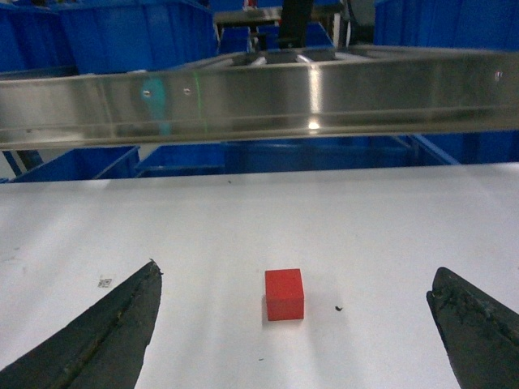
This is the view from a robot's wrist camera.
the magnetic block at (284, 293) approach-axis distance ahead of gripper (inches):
5.5
